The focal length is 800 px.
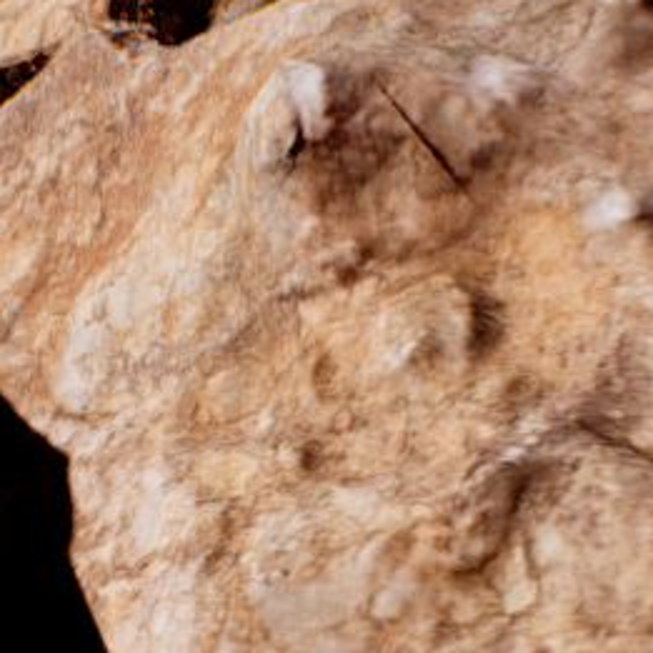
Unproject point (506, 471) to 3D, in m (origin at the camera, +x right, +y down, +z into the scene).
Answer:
(2.11, 1.84, 10.22)

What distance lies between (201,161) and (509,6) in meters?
6.08

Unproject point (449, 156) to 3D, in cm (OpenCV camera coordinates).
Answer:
(171, -242, 1401)

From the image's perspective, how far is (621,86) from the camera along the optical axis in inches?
572

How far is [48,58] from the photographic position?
31332 mm

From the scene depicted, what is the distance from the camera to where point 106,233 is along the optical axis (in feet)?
59.3

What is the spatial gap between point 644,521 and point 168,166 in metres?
12.5

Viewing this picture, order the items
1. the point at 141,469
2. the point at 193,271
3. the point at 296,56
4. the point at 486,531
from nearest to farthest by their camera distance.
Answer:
the point at 486,531
the point at 141,469
the point at 193,271
the point at 296,56

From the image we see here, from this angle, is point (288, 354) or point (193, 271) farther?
point (193, 271)

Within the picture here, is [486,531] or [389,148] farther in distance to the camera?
[389,148]

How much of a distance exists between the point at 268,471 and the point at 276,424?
3.67 feet

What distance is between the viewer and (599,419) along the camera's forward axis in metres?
10.8

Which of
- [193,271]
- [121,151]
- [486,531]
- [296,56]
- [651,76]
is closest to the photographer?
[486,531]

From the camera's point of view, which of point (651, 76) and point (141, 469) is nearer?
point (141, 469)

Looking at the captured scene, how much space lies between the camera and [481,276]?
519 inches

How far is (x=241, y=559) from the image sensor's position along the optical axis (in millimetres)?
10783

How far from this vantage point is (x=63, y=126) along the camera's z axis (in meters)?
20.1

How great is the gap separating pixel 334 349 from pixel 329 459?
201 cm

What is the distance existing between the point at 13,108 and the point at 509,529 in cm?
1737

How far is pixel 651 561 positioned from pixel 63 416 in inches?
427

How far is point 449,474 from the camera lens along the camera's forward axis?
10.7 m

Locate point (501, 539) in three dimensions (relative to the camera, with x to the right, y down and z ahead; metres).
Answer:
(2.06, 2.61, 9.93)

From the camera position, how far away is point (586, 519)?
9590 mm
